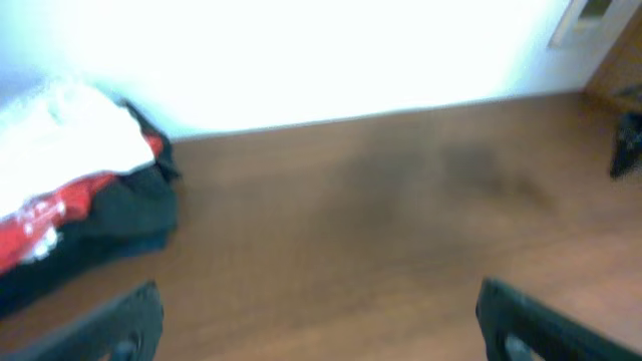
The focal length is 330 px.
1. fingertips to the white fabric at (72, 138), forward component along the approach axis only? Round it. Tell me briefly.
30cm more.
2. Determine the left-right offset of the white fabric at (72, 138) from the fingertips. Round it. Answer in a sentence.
That's 30cm to the left.
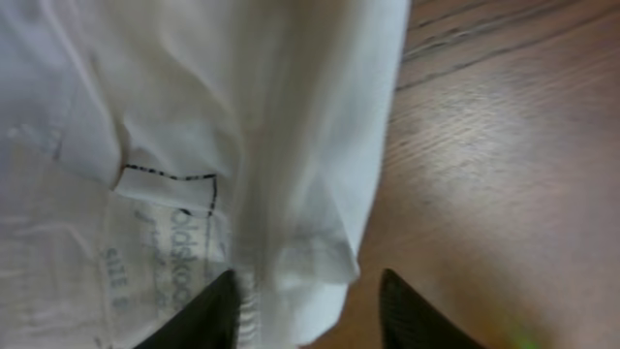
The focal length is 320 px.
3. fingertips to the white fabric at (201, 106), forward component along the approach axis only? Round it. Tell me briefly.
4cm more.
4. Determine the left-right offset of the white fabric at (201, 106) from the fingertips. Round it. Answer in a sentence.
That's 4cm to the left.
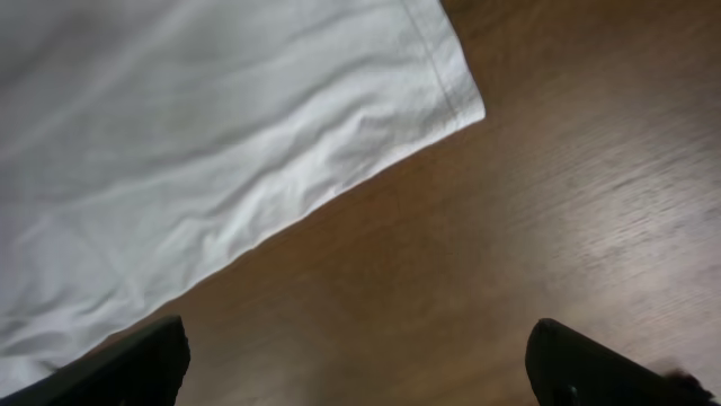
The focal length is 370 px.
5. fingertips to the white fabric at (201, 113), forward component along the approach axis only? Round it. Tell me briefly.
20cm more.
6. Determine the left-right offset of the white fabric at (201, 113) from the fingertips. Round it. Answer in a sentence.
That's 12cm to the left.
